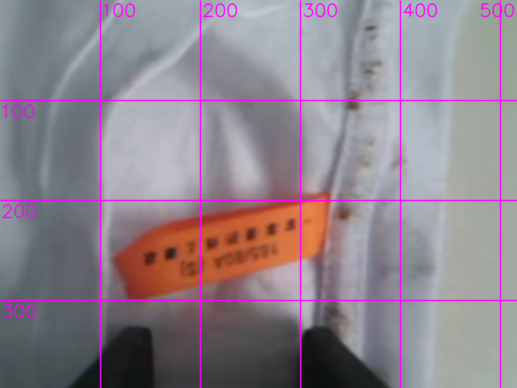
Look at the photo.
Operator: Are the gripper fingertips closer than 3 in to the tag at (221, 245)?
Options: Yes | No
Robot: Yes
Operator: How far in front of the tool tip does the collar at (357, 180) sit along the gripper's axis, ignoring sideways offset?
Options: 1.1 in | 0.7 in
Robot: 0.7 in
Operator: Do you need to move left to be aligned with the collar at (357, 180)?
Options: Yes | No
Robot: No
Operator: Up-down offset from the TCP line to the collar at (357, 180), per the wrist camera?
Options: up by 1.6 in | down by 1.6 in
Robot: up by 1.6 in
